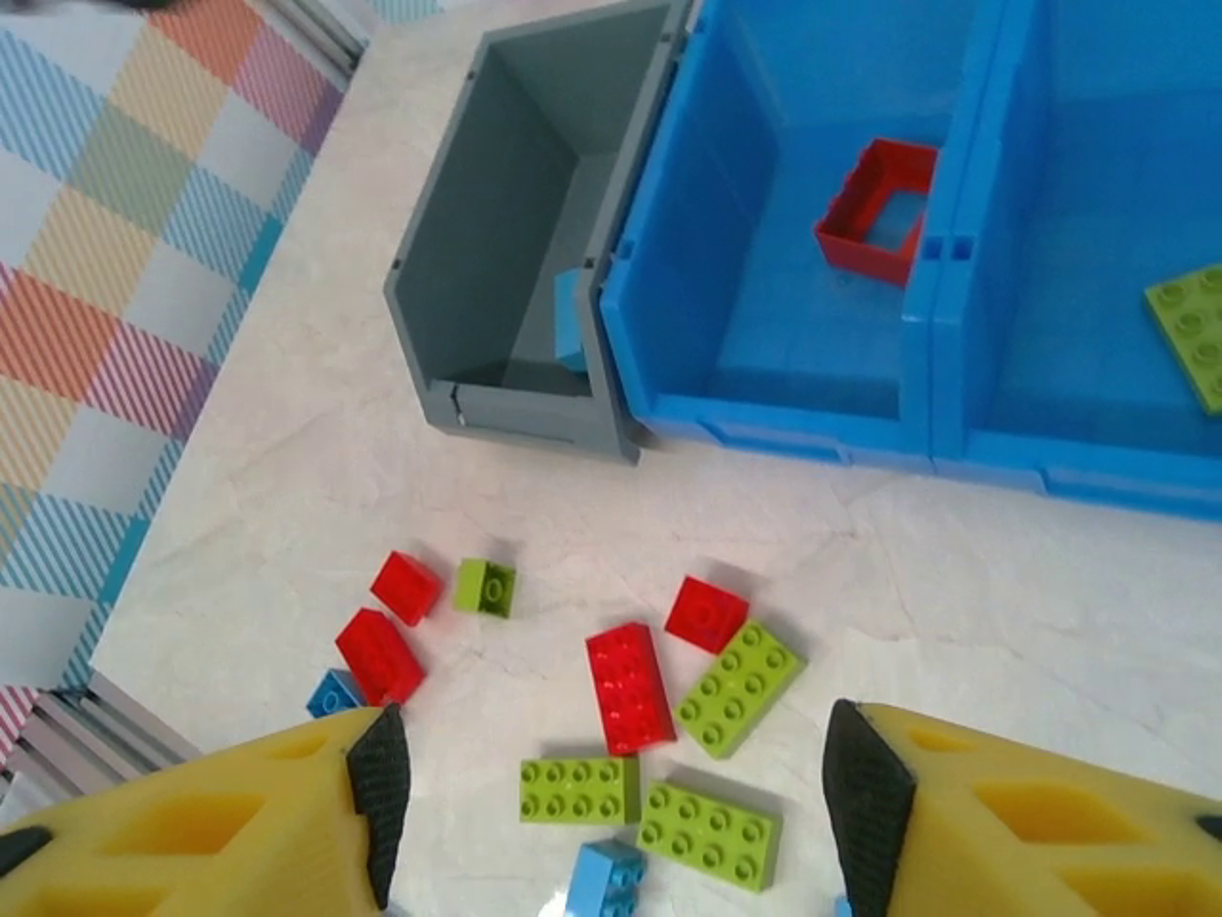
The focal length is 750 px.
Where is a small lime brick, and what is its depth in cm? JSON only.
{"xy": [566, 791], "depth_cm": 39.0}
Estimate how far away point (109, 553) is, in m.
0.73
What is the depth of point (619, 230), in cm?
37.8
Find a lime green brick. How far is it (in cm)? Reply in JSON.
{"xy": [694, 830], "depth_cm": 35.1}
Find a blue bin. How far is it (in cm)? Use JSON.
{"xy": [749, 344], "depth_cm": 44.2}
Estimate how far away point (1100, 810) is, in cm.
6.5
